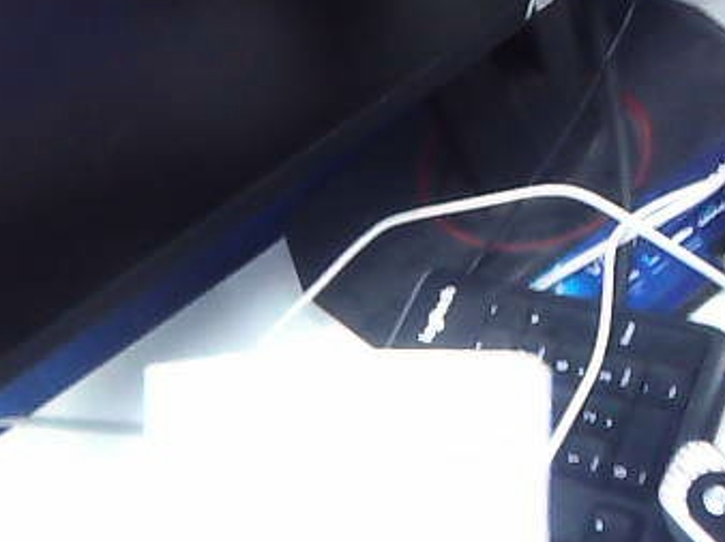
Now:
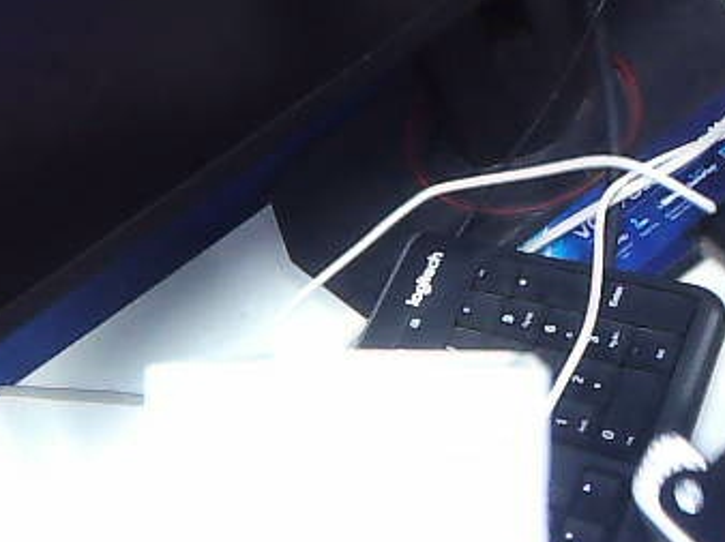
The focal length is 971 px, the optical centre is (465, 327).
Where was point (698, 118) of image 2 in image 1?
[710, 155]
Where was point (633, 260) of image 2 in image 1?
[644, 298]
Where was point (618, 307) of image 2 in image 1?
[630, 345]
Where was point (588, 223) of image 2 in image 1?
[600, 261]
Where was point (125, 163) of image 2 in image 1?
[145, 201]
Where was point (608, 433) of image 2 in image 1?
[620, 471]
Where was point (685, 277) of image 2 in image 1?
[697, 315]
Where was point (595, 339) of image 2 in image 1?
[606, 376]
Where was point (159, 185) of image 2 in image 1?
[178, 222]
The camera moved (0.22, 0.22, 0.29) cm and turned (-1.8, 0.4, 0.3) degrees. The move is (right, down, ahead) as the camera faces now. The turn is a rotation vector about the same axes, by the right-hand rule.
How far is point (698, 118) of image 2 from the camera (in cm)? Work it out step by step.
In image 1: (710, 155)
Lens distortion: small
Without the rotation = (710, 155) rotated by (1.8, -0.4, -0.3) degrees = (703, 122)
Shift in x = 703 - 698 = 5 px, too small to triangulate
Estimated depth ≈ 46.6 cm
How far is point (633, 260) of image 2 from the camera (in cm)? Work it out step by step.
In image 1: (644, 298)
Lens distortion: small
Without the rotation = (644, 298) rotated by (1.8, -0.4, -0.3) degrees = (637, 267)
Shift in y = 267 - 260 = 7 px, too small to triangulate
Estimated depth ≈ 43.0 cm
